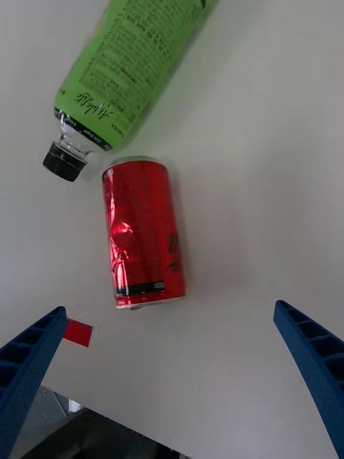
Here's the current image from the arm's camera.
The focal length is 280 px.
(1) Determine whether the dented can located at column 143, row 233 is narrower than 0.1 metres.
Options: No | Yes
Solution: Yes
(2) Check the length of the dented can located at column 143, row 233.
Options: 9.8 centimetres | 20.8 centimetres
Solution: 9.8 centimetres
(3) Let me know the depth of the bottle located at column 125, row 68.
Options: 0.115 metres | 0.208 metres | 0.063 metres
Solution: 0.208 metres
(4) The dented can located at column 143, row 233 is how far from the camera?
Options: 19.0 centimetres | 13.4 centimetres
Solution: 19.0 centimetres
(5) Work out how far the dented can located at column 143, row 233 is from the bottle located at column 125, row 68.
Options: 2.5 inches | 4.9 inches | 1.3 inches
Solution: 4.9 inches
